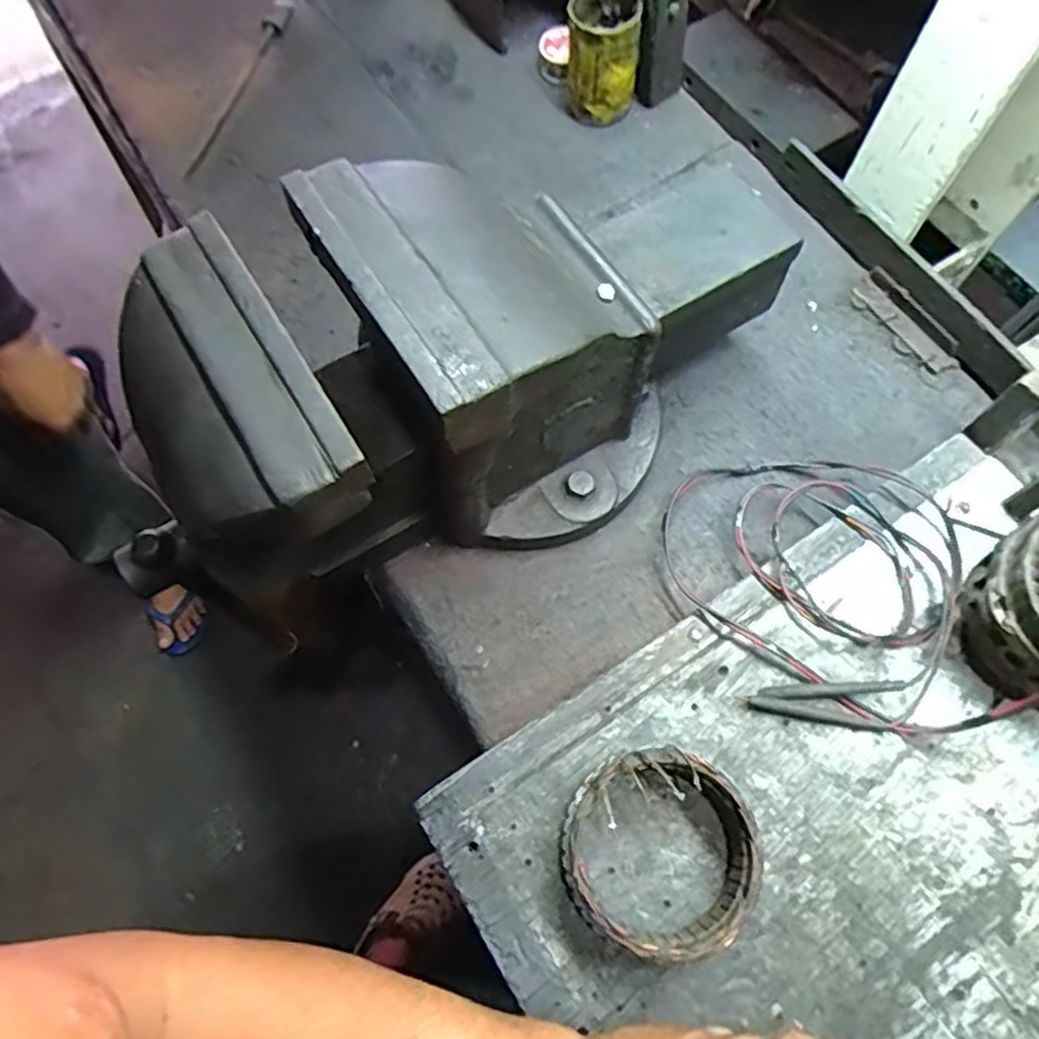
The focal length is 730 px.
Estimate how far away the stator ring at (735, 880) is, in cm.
50.0
